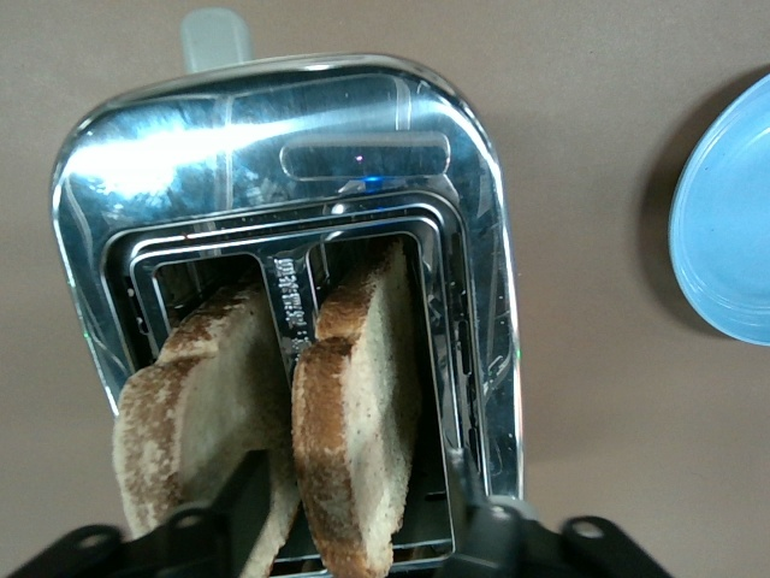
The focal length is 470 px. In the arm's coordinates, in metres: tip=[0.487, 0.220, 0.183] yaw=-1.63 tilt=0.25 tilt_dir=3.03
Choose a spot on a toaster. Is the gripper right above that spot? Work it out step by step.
Toaster: at (271, 167)
Going straight down, the gripper lands at: (359, 470)
Gap right in the image: about -0.024 m
Gap up in the image: about 0.103 m
Image right, in the arm's axes = (cos(yaw), sin(yaw)) = (cos(-1.63), sin(-1.63)) = (-0.059, -0.998)
Image up, in the arm's axes = (-sin(yaw), cos(yaw)) = (0.998, -0.059)
Move = gap right * image right + gap up * image up = -0.024 * (-0.059, -0.998) + 0.103 * (0.998, -0.059) = (0.104, 0.018) m
Goal = tip + move = (0.487, 0.220) + (0.104, 0.018) = (0.591, 0.238) m
Length of the move = sqrt(0.104^2 + 0.018^2) = 0.106 m
Lined up (within 0.02 m)? 0.106 >= 0.02, so no
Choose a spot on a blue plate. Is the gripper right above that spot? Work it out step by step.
Blue plate: at (720, 211)
Going straight down, the gripper lands at: (359, 470)
Gap right in the image: about 0.238 m
Gap up in the image: about 0.057 m
Image right, in the arm's axes = (cos(yaw), sin(yaw)) = (cos(-1.63), sin(-1.63)) = (-0.059, -0.998)
Image up, in the arm's axes = (-sin(yaw), cos(yaw)) = (0.998, -0.059)
Move = gap right * image right + gap up * image up = 0.238 * (-0.059, -0.998) + 0.057 * (0.998, -0.059) = (0.043, -0.241) m
Goal = tip + move = (0.487, 0.220) + (0.043, -0.241) = (0.530, -0.021) m
Length of the move = sqrt(0.043^2 + (-0.241)^2) = 0.245 m
Lined up (within 0.02 m)? 0.245 >= 0.02, so no
